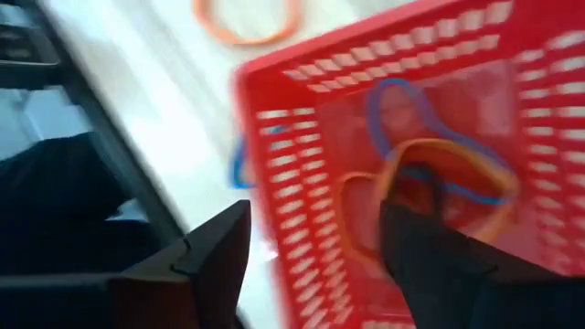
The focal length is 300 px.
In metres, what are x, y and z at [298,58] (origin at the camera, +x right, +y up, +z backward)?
(0.002, 0.036, -0.104)

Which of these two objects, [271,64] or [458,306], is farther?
[271,64]

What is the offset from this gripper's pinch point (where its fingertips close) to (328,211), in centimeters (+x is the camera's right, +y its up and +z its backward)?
(0.9, -0.7, -4.8)

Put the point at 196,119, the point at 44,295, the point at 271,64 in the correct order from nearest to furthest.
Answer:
1. the point at 44,295
2. the point at 271,64
3. the point at 196,119

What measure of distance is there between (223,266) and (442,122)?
0.371ft

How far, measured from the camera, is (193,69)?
19.6cm

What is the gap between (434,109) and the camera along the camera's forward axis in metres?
0.134

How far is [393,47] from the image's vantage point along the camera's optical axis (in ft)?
0.341

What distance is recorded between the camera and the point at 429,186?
5.53 inches

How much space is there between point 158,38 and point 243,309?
0.200m

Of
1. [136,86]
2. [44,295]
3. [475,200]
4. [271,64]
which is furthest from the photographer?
[136,86]

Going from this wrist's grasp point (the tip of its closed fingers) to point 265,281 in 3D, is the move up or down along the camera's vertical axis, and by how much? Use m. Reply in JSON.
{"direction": "down", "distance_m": 0.062}

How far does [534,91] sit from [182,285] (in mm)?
137

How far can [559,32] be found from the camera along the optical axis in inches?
3.62

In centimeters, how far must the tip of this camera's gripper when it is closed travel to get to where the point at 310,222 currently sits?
3.7

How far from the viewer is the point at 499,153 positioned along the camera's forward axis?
4.97 inches

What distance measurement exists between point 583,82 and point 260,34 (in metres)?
0.142

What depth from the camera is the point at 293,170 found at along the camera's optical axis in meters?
0.139

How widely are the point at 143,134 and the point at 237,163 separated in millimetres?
90

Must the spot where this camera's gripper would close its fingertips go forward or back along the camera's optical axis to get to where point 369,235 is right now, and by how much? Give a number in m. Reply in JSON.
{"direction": "forward", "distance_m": 0.049}

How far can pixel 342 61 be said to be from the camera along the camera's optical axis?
0.368 ft

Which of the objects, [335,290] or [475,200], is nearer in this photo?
[475,200]

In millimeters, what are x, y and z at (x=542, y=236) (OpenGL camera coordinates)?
(106, -31, -124)

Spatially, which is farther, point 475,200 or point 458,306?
point 475,200

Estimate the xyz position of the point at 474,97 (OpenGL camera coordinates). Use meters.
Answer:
(0.079, 0.028, -0.127)

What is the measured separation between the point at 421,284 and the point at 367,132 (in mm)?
85

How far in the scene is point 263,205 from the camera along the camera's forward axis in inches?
4.78
